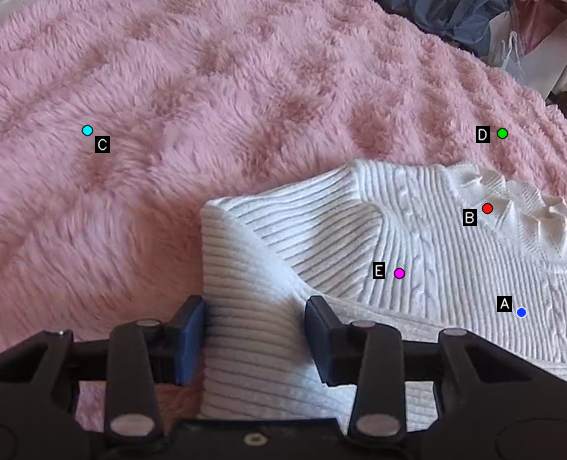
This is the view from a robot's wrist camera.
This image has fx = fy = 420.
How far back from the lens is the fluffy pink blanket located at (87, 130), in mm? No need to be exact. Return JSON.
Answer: {"answer_mm": 208}
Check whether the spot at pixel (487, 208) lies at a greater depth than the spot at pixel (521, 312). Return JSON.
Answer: {"answer": true}
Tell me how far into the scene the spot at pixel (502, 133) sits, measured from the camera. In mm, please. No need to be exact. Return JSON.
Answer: {"answer_mm": 380}
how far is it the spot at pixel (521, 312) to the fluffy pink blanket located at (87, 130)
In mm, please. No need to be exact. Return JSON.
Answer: {"answer_mm": 271}
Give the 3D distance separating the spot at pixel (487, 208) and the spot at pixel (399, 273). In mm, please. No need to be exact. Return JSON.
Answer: {"answer_mm": 119}
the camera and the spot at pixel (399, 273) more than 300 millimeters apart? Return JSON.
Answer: {"answer": false}
